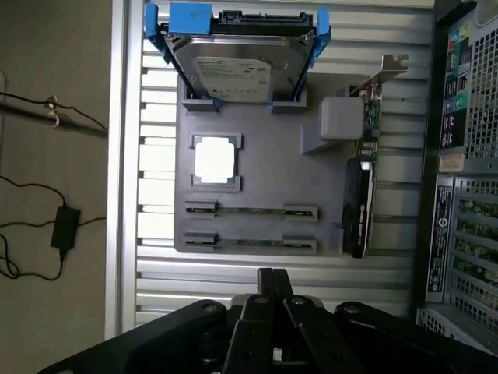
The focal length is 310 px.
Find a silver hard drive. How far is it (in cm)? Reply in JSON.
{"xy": [233, 73], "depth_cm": 25.1}
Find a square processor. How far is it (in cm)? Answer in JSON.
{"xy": [214, 161], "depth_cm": 33.3}
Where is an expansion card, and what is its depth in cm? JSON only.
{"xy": [359, 210], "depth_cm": 27.5}
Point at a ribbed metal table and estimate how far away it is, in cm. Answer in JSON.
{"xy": [155, 234], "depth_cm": 36.0}
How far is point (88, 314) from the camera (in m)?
1.234
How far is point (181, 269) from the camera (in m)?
0.361
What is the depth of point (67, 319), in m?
1.238
